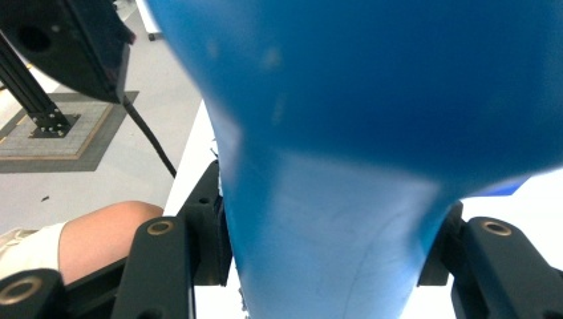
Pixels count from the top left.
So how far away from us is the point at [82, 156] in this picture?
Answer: Roughly 45.9 inches.
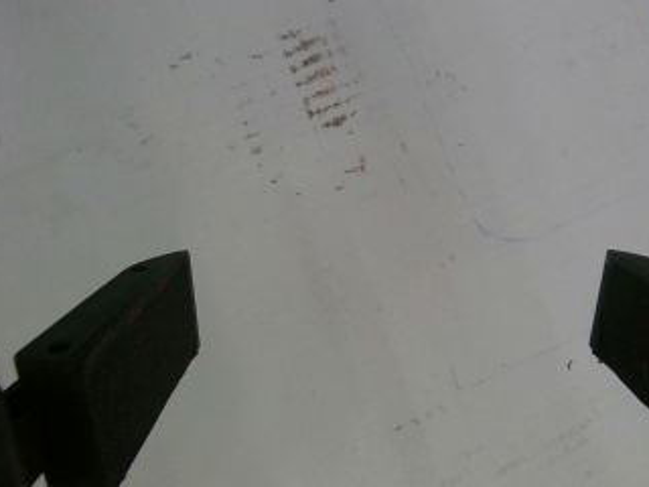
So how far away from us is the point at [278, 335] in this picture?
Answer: Roughly 10.8 inches.
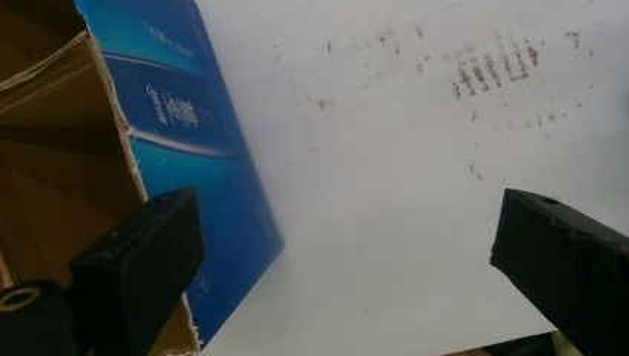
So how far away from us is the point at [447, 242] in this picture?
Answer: Roughly 11.5 inches.
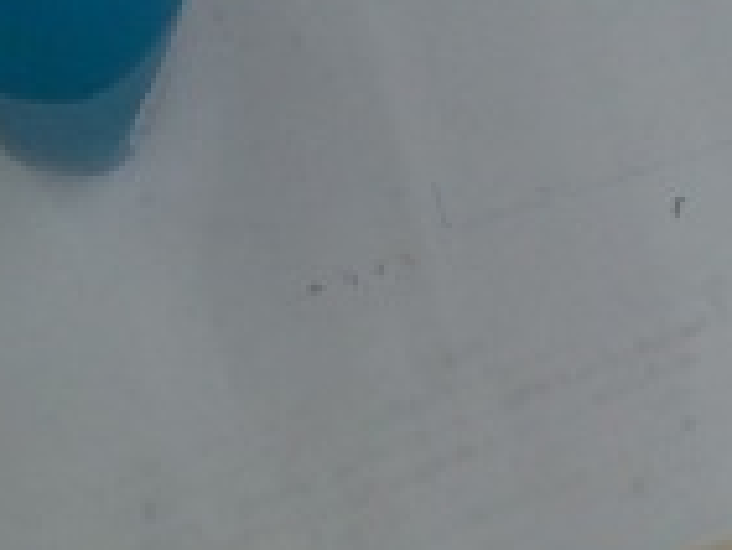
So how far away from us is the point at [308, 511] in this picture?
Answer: Roughly 13.6 inches.
